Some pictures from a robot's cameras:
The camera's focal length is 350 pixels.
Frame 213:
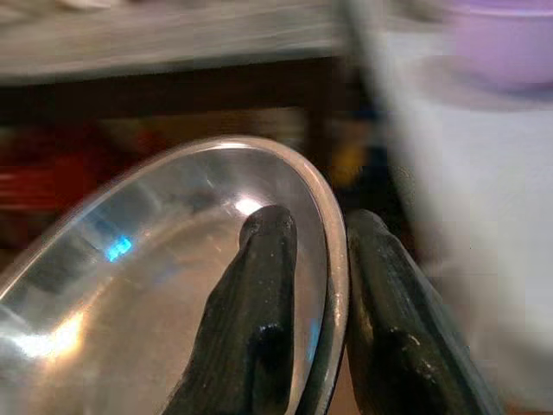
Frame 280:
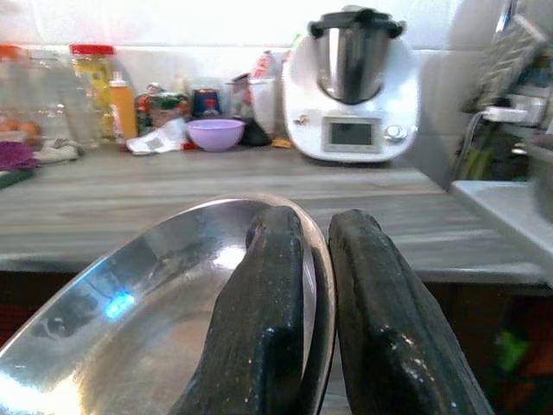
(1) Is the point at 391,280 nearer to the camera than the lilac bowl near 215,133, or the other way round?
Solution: The point at 391,280.
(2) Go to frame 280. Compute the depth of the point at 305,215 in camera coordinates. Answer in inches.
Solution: 4.5 inches.
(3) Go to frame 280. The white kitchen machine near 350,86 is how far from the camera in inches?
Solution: 28.5 inches.
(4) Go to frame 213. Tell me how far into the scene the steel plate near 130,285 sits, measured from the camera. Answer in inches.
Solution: 7.0 inches.
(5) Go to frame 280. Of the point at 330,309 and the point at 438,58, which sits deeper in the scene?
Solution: The point at 438,58.
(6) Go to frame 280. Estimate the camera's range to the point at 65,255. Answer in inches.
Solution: 14.7 inches.
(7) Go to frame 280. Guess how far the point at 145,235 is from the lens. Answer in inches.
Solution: 7.7 inches.
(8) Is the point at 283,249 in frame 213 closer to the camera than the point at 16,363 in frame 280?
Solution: Yes.
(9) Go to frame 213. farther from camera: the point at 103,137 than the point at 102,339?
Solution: Yes.
